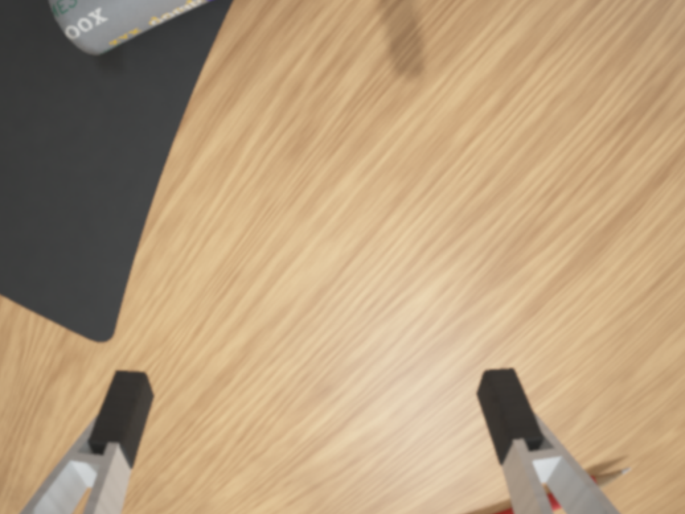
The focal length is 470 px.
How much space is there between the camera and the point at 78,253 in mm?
168

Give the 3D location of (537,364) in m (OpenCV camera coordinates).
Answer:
(0.088, 0.048, 0.197)

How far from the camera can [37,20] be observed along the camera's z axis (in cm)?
12.6

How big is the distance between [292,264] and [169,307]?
54mm

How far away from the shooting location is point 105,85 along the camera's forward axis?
139mm

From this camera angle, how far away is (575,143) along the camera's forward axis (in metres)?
0.15

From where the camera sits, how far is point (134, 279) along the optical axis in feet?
0.57

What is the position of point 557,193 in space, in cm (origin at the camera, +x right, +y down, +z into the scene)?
(7.8, -2.3, 16.0)

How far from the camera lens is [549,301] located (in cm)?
18.2

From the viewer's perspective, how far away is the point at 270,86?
0.467ft

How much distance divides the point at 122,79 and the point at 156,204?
1.81 inches

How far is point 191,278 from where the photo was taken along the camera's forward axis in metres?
0.17

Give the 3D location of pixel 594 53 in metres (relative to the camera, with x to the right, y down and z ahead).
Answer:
(0.086, -0.070, 0.136)

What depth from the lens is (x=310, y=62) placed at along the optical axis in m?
0.14
